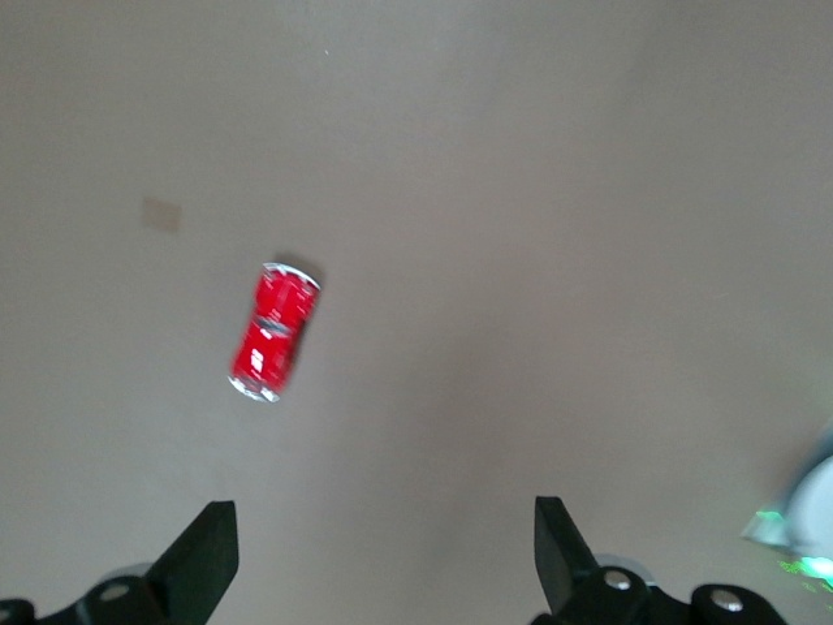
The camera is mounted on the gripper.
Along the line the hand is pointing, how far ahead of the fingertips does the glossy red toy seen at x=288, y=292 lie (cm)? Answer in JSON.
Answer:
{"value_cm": 23.4}
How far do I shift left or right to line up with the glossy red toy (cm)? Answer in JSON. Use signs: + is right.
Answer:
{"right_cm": -9.3}
